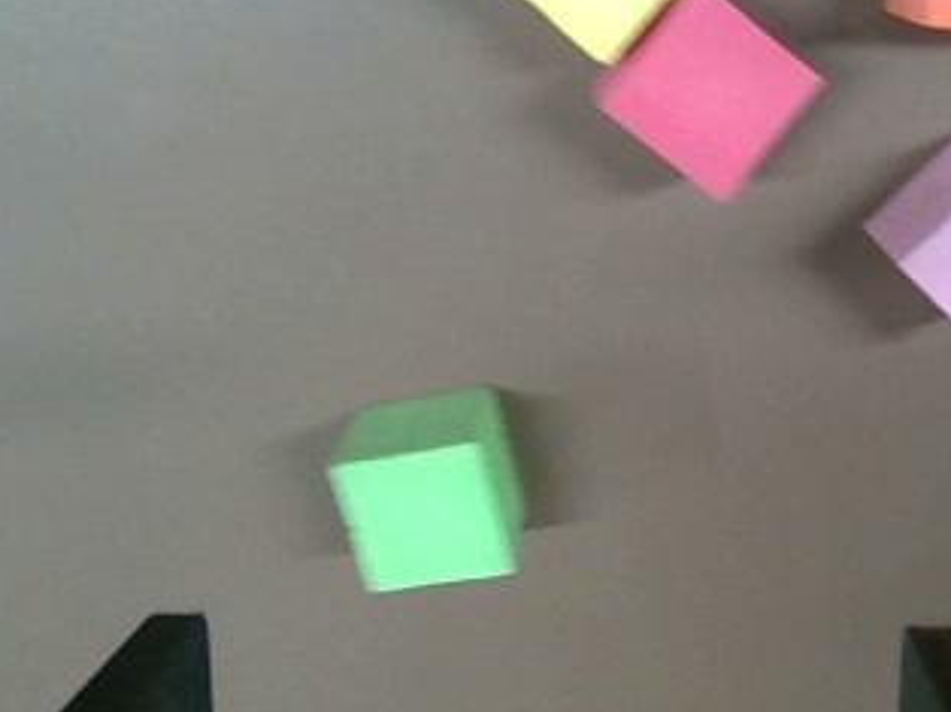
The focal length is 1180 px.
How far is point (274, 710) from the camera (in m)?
0.56
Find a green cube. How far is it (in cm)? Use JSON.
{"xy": [431, 486], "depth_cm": 46.8}
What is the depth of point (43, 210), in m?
0.49
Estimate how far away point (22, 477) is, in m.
0.52
